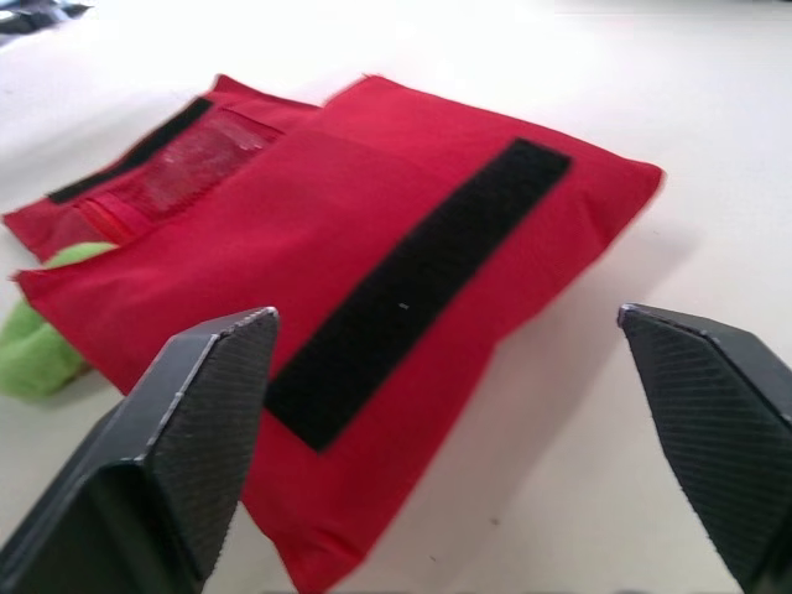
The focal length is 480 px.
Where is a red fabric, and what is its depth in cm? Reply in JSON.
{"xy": [245, 120], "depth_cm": 30.7}
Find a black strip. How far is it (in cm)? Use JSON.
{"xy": [326, 384], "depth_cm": 12.9}
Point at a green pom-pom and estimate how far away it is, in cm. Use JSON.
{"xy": [40, 361], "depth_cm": 19.8}
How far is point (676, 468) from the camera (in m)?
0.083
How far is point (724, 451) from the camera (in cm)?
7.0
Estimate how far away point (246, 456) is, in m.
0.079
